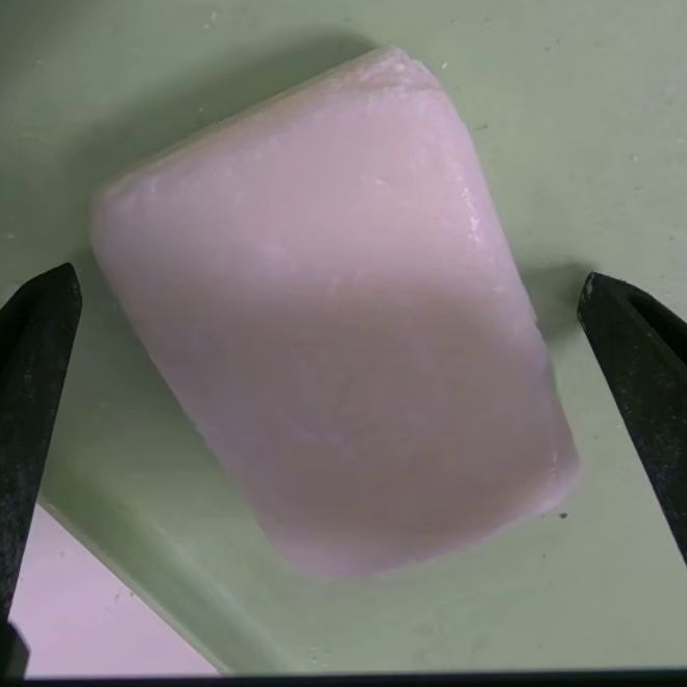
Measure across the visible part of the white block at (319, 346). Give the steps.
Real size ≈ 5.8 cm
Edge pixels: (185, 410), (512, 255)
Apparent size = √((512 − 185)² + (410 − 255)²) = 362 px
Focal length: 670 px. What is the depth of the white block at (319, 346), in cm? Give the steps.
Depth = focal length × real size / apparent size = 670 × 5.8 / 362 = 10.7 cm
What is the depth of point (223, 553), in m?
0.160
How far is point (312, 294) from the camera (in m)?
0.101
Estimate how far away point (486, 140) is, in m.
0.117
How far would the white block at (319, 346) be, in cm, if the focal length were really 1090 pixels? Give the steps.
Depth = focal length × real size / apparent size = 1090 × 5.8 / 362 = 17.5 cm
